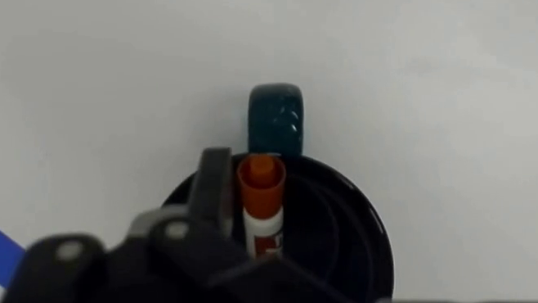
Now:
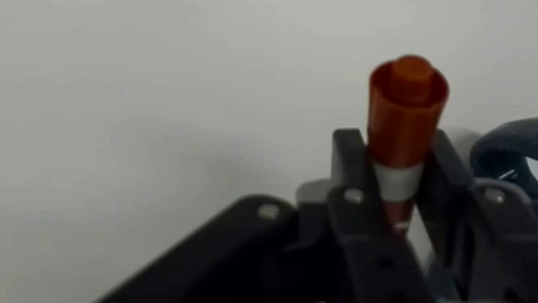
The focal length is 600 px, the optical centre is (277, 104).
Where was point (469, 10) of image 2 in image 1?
[301, 8]
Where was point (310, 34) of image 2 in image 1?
out of view
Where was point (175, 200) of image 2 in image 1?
[44, 59]
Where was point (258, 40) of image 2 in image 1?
out of view
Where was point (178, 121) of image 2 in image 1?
[66, 10]
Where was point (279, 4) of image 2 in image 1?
out of view
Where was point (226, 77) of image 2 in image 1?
out of view
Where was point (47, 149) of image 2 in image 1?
out of view
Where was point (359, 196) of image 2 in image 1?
on the gripper
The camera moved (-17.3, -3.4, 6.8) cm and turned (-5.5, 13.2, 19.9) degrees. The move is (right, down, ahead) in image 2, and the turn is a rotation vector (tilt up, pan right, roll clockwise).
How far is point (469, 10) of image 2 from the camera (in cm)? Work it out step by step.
Same point in image 1: (301, 8)
Lens distortion: small
With the camera's turn undone = (301, 8) rotated by (5.5, -13.2, -19.9) degrees = (117, -32)
Disparity in x = 117 − 469 = -352 px
Pixels from centre = 117 − 277 = -160 px
Depth = (focal length × move right − pixels from centre × move ahead) ÷ disparity = (600 × (-17.3) − (-160) × 6.8) ÷ (-352) = (-10380 − (-1088)) ÷ (-352) = -9292 ÷ (-352) = 26.4 cm
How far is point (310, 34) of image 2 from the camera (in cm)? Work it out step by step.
Same point in image 1: out of view, so can't triangulate
Estimated depth ≈ 24.7 cm
